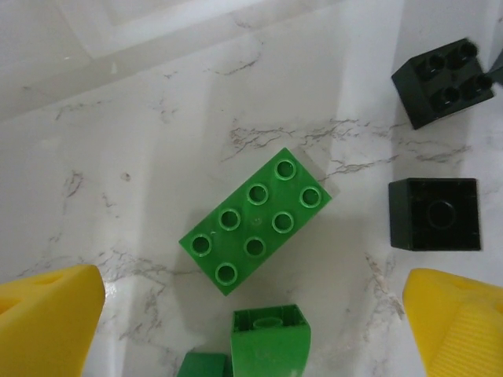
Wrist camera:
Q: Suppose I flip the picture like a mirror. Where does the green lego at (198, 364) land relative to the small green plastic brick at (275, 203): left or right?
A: right
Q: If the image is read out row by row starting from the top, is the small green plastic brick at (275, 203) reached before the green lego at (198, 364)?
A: yes
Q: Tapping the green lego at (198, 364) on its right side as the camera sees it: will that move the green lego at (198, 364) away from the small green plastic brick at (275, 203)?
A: yes
